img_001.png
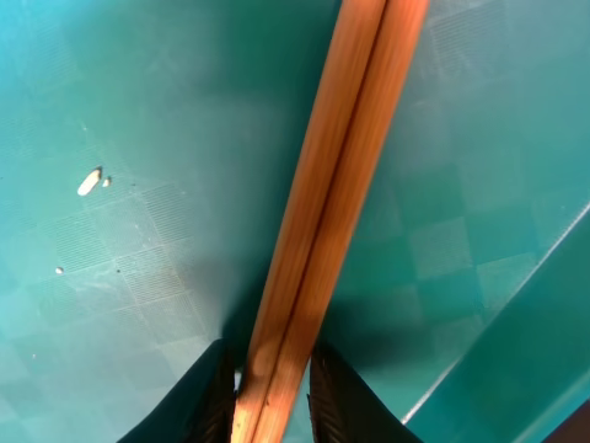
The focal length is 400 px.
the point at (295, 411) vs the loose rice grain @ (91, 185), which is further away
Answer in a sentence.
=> Comparing the loose rice grain @ (91, 185) and the point at (295, 411), the more distant object is the point at (295, 411).
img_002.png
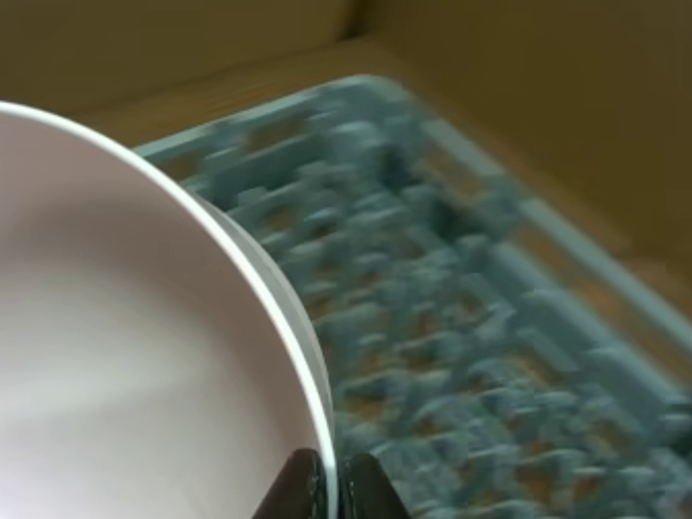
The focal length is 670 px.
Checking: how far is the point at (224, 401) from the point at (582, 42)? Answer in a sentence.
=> A straight line from the point at (224, 401) to the point at (582, 42) would be 54.9 cm long.
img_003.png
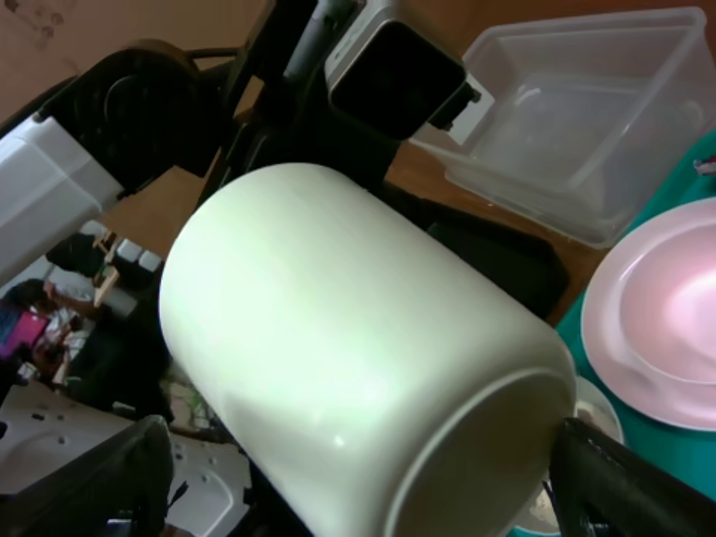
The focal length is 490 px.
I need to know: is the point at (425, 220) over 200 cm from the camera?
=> no
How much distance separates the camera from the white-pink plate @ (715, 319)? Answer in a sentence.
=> Seen from the camera, the white-pink plate @ (715, 319) lies at a depth of 34.7 cm.
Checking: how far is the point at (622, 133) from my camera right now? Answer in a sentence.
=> The estimated depth of the point at (622, 133) from the camera is 38.3 cm.
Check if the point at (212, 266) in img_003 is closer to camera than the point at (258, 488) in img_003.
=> yes
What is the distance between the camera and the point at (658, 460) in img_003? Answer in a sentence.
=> Measured from the camera, the point at (658, 460) in img_003 is 34.0 cm away.
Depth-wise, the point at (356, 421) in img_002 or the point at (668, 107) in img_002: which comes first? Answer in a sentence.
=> In the depth comparison of the point at (356, 421) in img_002 and the point at (668, 107) in img_002, the closer one is the point at (356, 421) in img_002.
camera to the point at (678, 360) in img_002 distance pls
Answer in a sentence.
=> Seen from the camera, the point at (678, 360) in img_002 lies at a depth of 41.9 cm.
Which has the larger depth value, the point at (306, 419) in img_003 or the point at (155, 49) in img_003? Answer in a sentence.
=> Seen from the camera, of the point at (306, 419) in img_003 and the point at (155, 49) in img_003 the further one is the point at (155, 49) in img_003.
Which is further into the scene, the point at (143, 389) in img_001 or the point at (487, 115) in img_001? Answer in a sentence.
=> Of the point at (143, 389) in img_001 and the point at (487, 115) in img_001, the one with the larger depth is the point at (143, 389) in img_001.
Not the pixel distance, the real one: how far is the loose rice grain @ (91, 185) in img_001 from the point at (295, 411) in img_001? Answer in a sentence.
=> The direct distance between the loose rice grain @ (91, 185) in img_001 and the point at (295, 411) in img_001 works out to 7.5 cm.
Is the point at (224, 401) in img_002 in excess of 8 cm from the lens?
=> yes
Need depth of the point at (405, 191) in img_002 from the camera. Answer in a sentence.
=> Looking through the camera, the point at (405, 191) in img_002 is about 50.5 cm away.
